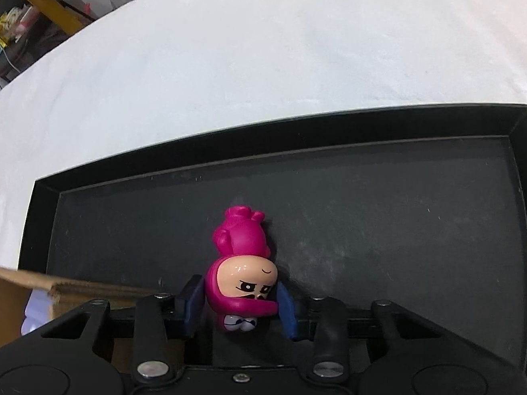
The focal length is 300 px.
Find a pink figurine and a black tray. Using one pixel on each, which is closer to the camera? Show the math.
Pink figurine: pixel (240, 280), depth: about 12.9 cm
Black tray: pixel (427, 208), depth: about 14.9 cm
Compare the depths: 12.9 < 14.9
Closer: pink figurine
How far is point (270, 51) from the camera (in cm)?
24.2
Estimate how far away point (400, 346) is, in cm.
6.2
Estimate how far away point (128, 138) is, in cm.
28.0
